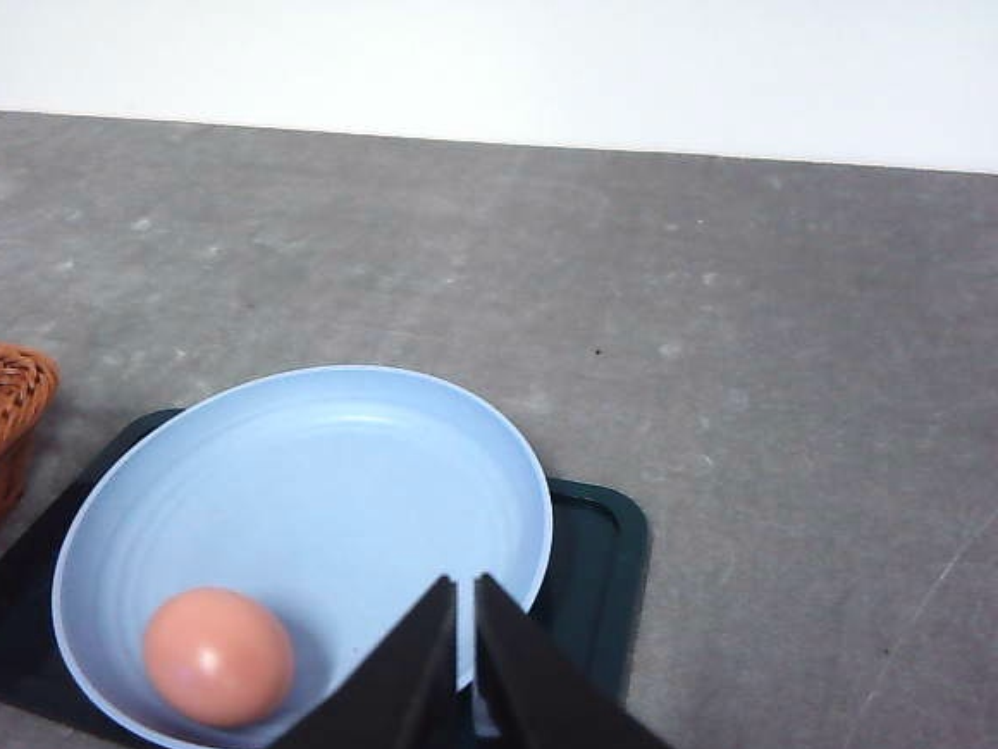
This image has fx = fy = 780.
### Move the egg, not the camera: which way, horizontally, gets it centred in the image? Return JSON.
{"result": "right"}

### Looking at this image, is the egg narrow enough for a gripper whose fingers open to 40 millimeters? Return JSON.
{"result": false}

